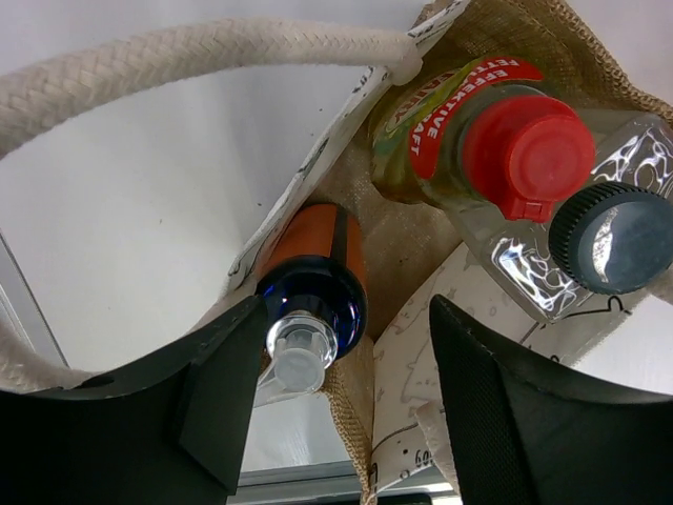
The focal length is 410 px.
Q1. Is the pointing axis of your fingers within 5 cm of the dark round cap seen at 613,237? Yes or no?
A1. no

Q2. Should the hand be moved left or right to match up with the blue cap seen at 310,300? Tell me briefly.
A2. Hmm, left.

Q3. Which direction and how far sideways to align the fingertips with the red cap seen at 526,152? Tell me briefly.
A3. Probably 4.2 cm right.

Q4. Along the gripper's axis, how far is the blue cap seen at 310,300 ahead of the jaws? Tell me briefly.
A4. Roughly 1.8 cm ahead of the tips.

